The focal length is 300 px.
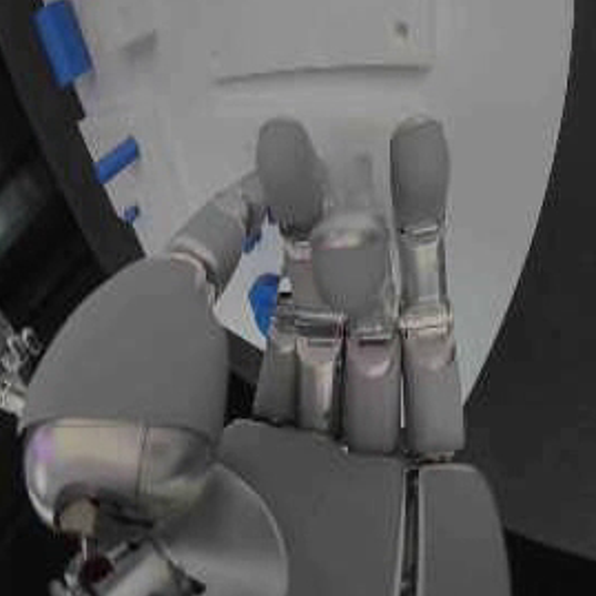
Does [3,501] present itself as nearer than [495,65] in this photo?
No

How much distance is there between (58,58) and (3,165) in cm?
46.9

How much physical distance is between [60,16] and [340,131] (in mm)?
233

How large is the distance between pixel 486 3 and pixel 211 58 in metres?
0.12

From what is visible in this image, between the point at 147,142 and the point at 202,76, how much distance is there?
0.08 metres

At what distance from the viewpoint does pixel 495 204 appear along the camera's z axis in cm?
11.2

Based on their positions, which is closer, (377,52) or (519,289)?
(377,52)

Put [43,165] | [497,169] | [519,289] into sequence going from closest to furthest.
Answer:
[497,169], [519,289], [43,165]

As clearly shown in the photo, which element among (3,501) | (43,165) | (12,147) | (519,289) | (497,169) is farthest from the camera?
(3,501)

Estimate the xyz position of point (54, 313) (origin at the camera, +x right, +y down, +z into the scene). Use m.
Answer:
(-0.620, 0.050, 0.626)

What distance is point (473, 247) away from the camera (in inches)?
5.05

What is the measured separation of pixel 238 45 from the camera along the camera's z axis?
11.7cm

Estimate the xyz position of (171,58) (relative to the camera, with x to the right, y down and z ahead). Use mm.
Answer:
(-73, -115, 149)

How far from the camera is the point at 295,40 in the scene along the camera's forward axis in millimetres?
106

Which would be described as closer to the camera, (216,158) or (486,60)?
(486,60)

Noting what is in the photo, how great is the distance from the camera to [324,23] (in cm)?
9.7

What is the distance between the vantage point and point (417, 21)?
0.272 feet

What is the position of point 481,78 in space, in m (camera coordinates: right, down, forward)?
(0.069, -0.059, 0.089)

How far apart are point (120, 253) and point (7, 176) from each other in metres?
0.31

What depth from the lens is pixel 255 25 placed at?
0.11m

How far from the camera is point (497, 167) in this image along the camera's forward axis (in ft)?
0.34

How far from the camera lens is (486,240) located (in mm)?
123

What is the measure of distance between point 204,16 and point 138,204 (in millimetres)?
192
